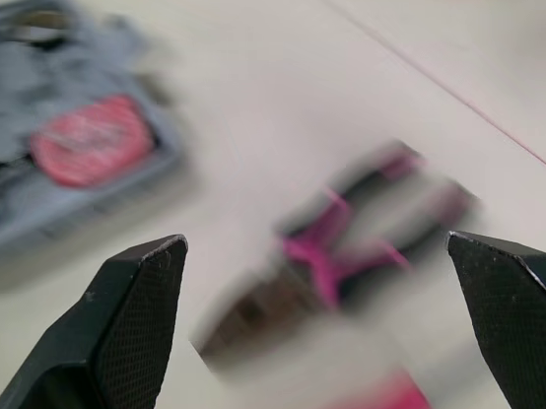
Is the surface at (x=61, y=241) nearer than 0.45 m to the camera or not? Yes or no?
Yes
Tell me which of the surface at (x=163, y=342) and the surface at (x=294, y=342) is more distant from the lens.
Of the surface at (x=163, y=342) and the surface at (x=294, y=342), the one sitting further away is the surface at (x=294, y=342).
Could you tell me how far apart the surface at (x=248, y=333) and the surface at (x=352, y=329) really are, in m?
The direct distance between the surface at (x=248, y=333) and the surface at (x=352, y=329) works out to 0.047 m.
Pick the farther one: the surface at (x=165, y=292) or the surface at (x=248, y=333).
Of the surface at (x=165, y=292) and the surface at (x=248, y=333), the one sitting further away is the surface at (x=248, y=333).
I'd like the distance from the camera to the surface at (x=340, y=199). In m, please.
The surface at (x=340, y=199) appears at a camera distance of 0.202 m.
